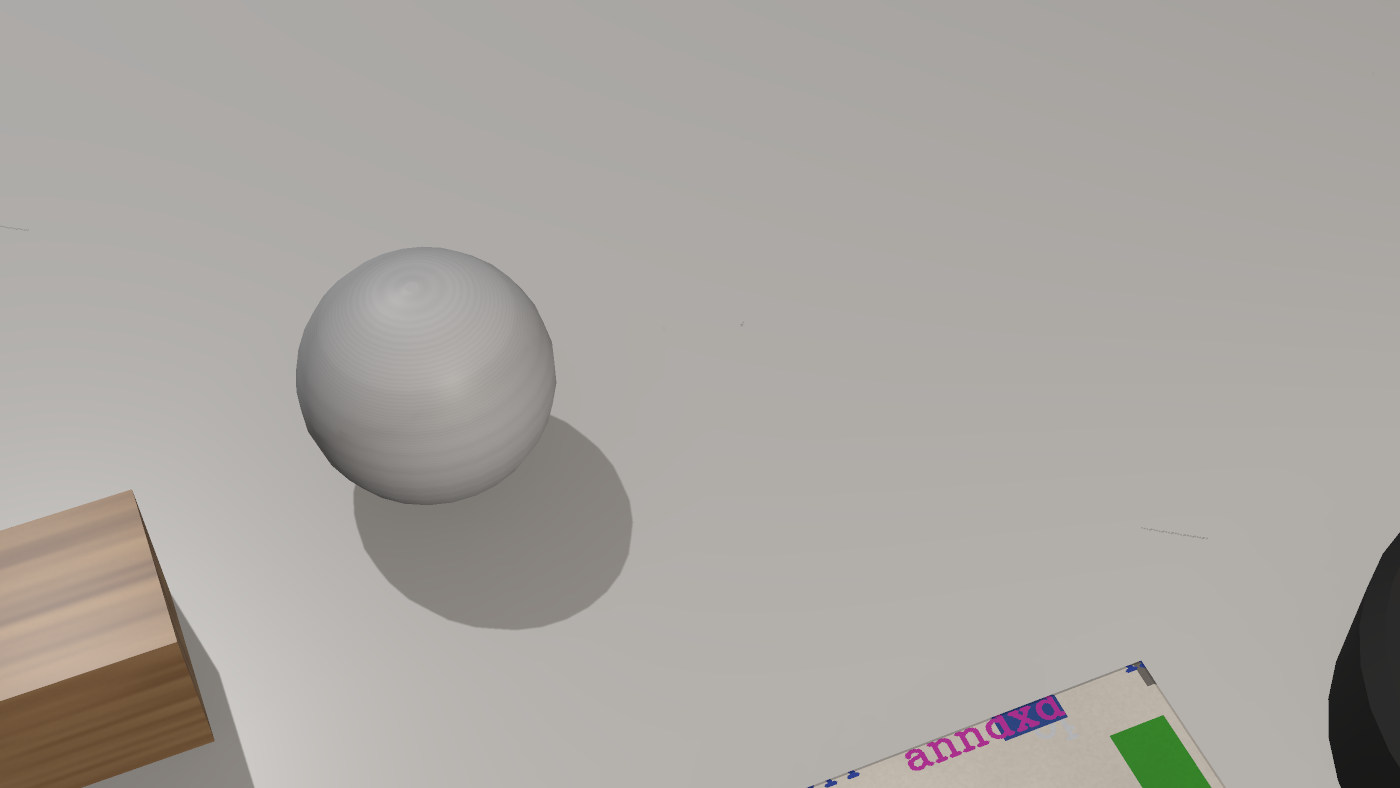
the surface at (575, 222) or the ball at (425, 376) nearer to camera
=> Pretty sure it's the ball at (425, 376).
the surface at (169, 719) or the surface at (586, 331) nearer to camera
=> Pretty sure it's the surface at (169, 719).
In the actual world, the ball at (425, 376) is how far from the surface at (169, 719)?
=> My estimate is 8.6 cm.
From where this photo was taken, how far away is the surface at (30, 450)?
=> Around 46.4 cm.
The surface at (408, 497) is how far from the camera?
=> About 42.9 cm from the camera.
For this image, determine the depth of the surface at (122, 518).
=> Looks like 40.4 cm.
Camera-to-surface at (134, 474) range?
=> Somewhere near 45.9 cm.
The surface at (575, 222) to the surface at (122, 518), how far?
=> I'd say 15.3 cm.
